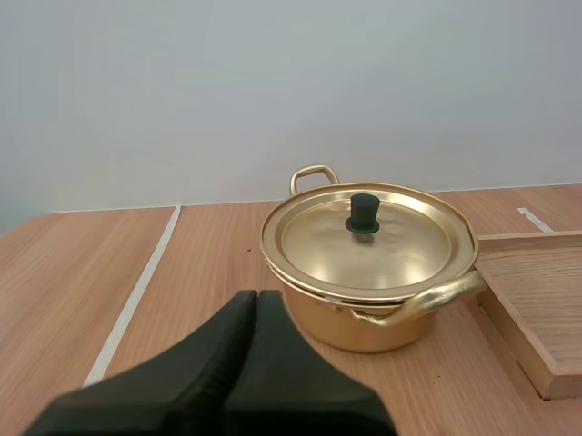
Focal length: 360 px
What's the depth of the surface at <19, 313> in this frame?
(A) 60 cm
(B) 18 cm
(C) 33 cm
(C)
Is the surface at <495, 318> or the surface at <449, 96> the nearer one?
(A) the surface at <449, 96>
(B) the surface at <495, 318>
(B)
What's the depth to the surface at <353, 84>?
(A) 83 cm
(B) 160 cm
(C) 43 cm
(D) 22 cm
(C)
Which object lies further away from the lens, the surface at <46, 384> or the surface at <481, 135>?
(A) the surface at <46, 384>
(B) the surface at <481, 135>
(B)
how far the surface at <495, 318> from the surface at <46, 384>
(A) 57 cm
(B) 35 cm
(B)
